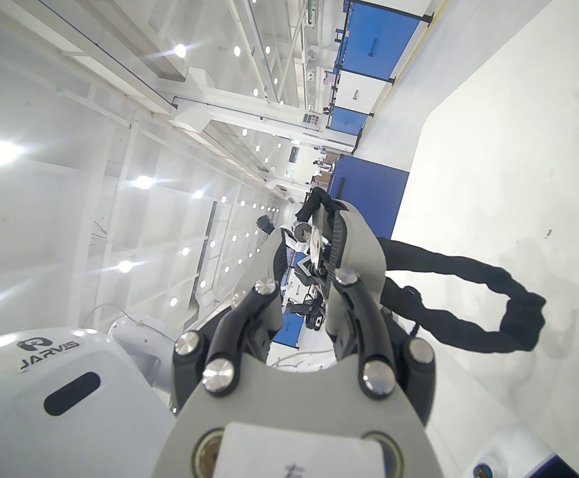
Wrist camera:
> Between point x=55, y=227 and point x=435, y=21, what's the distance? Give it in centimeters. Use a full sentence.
Taking depth into account, point x=55, y=227 and point x=435, y=21 are 521.2 centimeters apart.
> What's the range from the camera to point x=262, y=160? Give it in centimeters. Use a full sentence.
The camera sees point x=262, y=160 at a depth of 558.8 centimeters.
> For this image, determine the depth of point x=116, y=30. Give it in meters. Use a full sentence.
Seen from the camera, point x=116, y=30 lies at a depth of 2.347 meters.
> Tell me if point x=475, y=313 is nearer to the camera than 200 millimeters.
no
